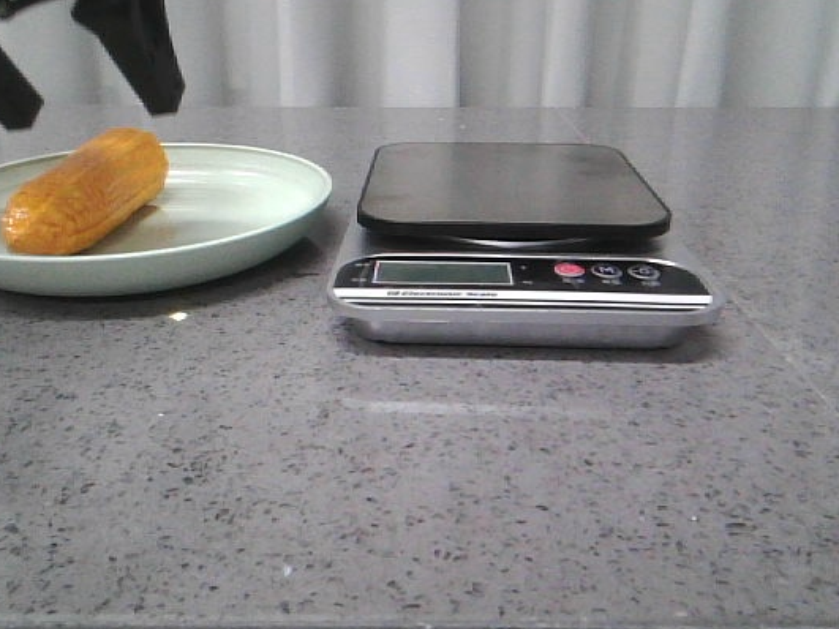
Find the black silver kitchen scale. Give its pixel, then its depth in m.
(493, 234), 0.323 m
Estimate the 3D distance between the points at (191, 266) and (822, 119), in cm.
68.8
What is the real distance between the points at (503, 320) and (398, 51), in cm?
54.8
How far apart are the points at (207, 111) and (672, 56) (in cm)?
47.7
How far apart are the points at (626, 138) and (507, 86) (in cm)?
14.2
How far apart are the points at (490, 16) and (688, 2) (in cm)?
19.4
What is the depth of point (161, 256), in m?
0.308
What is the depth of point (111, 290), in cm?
31.3
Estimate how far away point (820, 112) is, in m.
0.764
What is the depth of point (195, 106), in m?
0.779
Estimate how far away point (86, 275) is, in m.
0.306
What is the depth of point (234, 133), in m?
0.854
